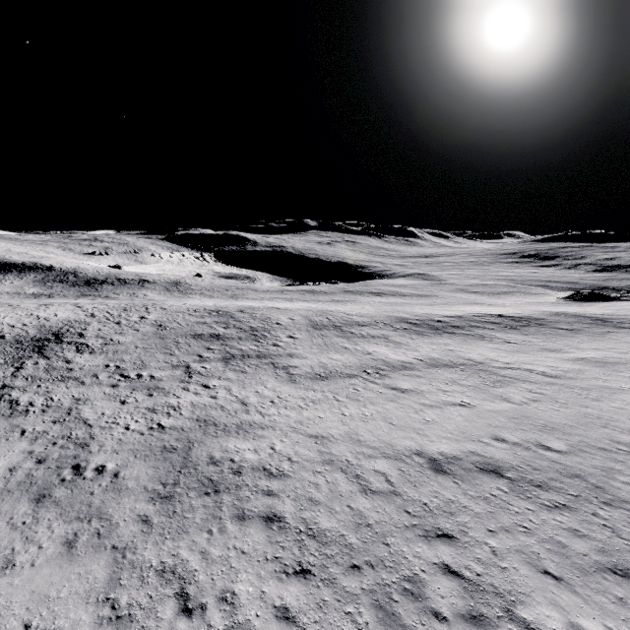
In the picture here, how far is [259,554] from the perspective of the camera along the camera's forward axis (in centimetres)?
870

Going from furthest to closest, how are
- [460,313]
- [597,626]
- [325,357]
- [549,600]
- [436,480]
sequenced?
[460,313] → [325,357] → [436,480] → [549,600] → [597,626]

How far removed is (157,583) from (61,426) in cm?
1306

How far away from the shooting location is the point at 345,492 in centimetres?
1097

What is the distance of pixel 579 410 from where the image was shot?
637 inches

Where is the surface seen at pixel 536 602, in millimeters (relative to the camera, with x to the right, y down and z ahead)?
(4982, 6463, 7070)

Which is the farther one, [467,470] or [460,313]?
[460,313]

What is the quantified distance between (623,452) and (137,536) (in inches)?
703

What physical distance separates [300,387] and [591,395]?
1719 cm

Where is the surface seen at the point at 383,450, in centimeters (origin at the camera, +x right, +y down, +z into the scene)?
(292, 578, 1345)

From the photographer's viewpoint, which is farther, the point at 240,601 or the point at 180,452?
the point at 180,452

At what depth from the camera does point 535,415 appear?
15.9m

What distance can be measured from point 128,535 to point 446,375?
20.3m

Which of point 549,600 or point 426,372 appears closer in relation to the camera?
point 549,600

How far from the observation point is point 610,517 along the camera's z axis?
30.5 feet

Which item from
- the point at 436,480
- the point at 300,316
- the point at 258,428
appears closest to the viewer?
the point at 436,480

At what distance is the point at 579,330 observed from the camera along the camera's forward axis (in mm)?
35969

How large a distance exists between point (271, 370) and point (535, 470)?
17377 mm

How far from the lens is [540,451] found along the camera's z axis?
12773mm

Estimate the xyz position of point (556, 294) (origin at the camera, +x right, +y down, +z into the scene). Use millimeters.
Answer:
(60368, -5041, 78688)

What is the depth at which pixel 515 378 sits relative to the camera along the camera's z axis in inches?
856

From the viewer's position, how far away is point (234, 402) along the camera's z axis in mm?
19266

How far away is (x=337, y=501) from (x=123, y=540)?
21.7ft
